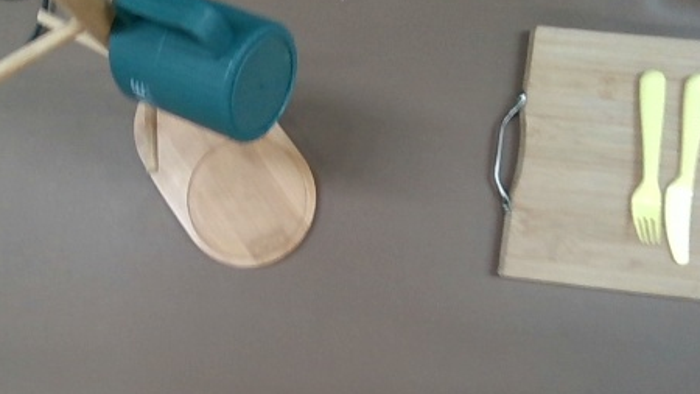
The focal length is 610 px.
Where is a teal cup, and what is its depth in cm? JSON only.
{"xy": [206, 59], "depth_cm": 35.0}
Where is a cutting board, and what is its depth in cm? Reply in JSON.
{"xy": [568, 234], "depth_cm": 57.2}
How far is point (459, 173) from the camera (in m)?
0.595
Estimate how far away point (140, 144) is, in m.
0.611
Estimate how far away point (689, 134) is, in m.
0.555
